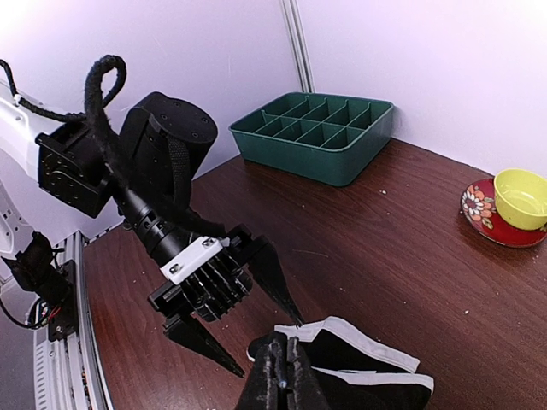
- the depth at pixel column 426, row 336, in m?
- Around 0.272 m.
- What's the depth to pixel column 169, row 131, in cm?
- Around 18.0 cm.
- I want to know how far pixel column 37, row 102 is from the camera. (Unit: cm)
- Around 19.8 cm.
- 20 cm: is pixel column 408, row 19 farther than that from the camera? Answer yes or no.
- Yes.
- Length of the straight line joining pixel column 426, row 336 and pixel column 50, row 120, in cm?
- Around 43.5 cm.
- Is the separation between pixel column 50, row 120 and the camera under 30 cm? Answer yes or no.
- Yes.
